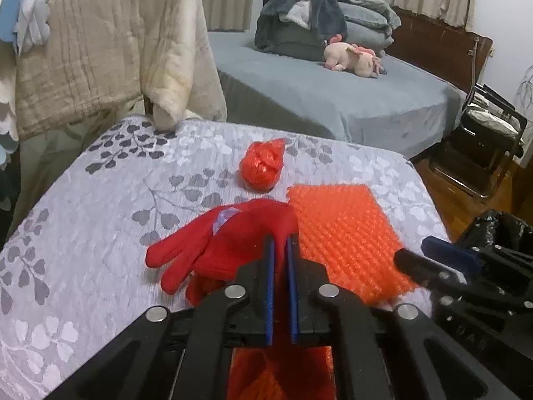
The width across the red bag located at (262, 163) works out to 5.4 cm.
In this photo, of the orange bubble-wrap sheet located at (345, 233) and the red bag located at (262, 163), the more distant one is the red bag.
